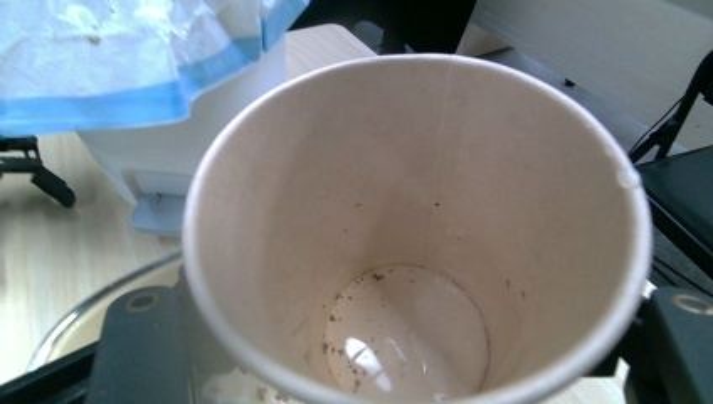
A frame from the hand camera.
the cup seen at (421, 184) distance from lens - 14.6 cm
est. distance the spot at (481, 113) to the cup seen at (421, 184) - 4.6 cm
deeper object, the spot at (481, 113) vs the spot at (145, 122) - the spot at (145, 122)
